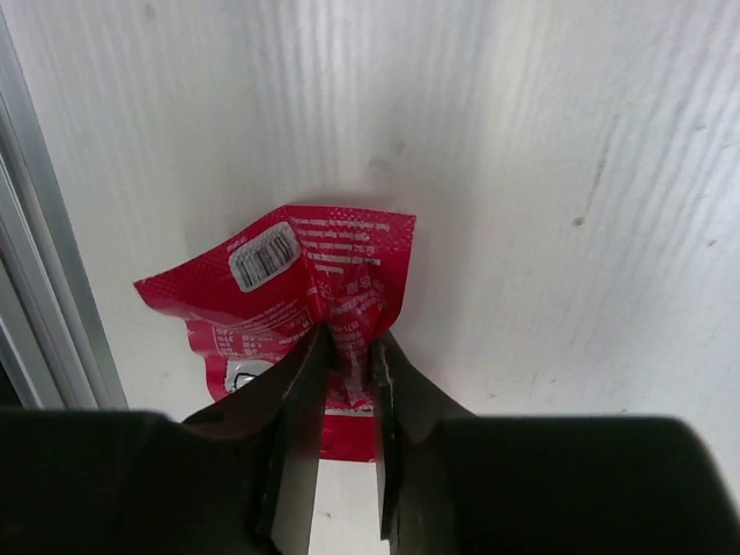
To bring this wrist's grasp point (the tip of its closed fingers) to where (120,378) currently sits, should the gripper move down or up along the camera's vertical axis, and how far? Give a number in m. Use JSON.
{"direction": "down", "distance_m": 0.021}

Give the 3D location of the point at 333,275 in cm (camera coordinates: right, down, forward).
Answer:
(-1.0, -0.2, 12.8)

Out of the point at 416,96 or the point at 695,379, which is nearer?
the point at 416,96

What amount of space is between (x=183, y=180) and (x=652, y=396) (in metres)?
0.161

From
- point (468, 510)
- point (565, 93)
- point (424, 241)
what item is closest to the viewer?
point (468, 510)

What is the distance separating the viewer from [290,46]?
108 millimetres

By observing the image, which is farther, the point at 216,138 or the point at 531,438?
the point at 216,138

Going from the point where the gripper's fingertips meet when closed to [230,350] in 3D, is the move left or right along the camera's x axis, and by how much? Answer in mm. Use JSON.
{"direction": "left", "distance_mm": 39}

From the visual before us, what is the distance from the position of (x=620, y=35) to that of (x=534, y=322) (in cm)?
7.7

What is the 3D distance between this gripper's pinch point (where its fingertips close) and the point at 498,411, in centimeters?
5.9

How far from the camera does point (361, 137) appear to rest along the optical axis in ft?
0.383

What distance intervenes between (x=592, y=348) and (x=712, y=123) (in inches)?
2.69

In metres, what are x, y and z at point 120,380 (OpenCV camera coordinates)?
(-0.099, 0.038, 0.178)

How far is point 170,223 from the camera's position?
0.138 meters

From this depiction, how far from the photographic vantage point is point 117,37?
11.3 centimetres

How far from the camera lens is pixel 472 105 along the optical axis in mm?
109

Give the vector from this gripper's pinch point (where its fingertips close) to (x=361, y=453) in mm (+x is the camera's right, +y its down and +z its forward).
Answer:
(3, 43, 10)

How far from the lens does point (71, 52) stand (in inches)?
4.57

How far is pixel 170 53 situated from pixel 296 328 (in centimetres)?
8.2

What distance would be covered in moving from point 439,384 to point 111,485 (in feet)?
0.436

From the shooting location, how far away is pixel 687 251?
120 millimetres

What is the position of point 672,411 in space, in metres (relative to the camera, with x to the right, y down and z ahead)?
(0.099, 0.042, 0.147)

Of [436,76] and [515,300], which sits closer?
[436,76]

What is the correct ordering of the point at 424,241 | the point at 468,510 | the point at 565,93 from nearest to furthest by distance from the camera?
the point at 468,510
the point at 565,93
the point at 424,241

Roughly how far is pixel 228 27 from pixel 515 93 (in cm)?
7.0

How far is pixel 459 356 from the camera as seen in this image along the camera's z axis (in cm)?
14.8

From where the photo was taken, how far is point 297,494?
0.081 metres
